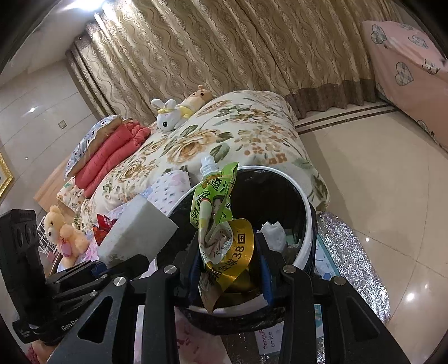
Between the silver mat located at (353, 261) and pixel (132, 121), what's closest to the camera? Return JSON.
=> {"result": "silver mat located at (353, 261)"}
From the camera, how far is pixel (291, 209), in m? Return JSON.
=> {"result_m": 0.211}
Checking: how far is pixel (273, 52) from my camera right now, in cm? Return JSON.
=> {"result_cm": 100.2}
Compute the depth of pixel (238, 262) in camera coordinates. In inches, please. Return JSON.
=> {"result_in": 3.5}
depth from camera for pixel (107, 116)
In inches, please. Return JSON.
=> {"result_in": 57.5}
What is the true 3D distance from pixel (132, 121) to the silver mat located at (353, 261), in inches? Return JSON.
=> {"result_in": 55.8}
